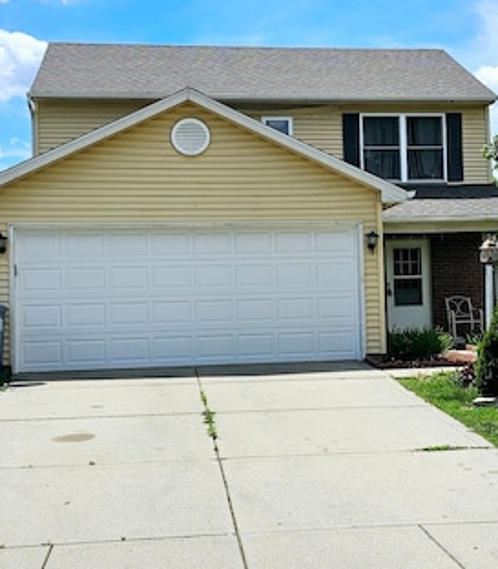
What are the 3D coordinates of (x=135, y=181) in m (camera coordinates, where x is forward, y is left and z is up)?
(14.96, 1.84, 1.70)

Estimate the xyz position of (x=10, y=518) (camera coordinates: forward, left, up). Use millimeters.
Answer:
(6662, 1685, -1656)

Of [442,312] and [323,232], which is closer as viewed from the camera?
[323,232]

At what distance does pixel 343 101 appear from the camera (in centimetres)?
1943

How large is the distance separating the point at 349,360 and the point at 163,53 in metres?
10.1

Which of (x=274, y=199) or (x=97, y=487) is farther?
(x=274, y=199)

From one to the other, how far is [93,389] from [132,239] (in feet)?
10.2

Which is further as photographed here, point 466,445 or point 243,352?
point 243,352

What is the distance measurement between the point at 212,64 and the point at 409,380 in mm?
11045

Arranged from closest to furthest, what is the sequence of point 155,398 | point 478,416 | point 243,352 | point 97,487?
1. point 97,487
2. point 478,416
3. point 155,398
4. point 243,352

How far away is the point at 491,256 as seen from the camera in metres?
18.1

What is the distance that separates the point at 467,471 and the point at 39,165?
363 inches

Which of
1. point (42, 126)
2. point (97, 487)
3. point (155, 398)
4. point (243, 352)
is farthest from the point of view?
point (42, 126)

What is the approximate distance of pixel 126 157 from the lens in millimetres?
15003

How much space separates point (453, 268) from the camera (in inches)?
802

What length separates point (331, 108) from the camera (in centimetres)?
1970

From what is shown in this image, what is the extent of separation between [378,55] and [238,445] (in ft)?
51.0

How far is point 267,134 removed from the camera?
49.7 ft

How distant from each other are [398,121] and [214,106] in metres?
6.15

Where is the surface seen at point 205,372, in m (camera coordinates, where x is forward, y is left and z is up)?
(14.16, 0.66, -1.35)

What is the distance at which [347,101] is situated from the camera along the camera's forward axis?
19.4 m

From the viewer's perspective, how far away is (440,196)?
63.3 feet

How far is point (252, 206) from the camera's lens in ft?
49.9
